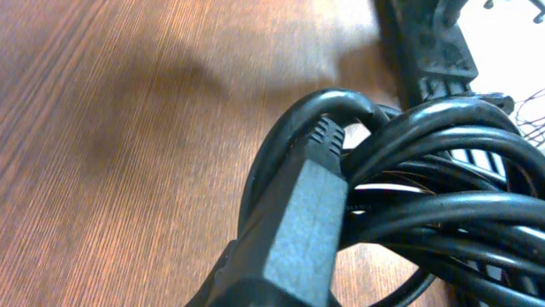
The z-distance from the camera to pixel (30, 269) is 18 cm.
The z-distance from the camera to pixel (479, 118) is 9 cm.
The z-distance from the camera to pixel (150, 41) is 28 cm.
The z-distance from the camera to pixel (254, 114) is 26 cm.
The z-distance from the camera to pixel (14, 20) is 27 cm.
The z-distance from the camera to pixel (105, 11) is 29 cm.
